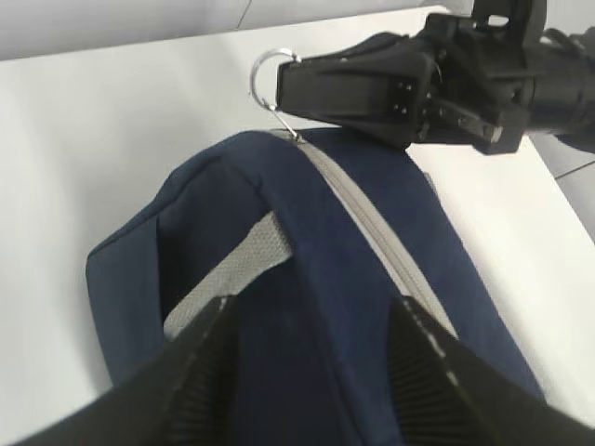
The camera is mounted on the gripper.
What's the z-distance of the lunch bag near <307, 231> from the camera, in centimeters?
17.5
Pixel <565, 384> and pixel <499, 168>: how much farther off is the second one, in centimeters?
9.5
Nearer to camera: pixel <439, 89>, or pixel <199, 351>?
pixel <199, 351>
